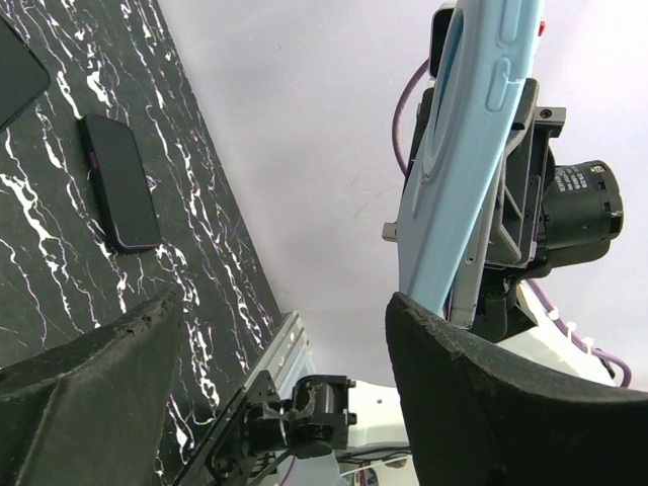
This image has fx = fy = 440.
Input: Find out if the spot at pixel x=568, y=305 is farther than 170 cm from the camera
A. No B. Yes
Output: A
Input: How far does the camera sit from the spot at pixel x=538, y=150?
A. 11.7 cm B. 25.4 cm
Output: B
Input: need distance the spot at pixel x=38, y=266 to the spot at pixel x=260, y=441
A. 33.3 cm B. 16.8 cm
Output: A
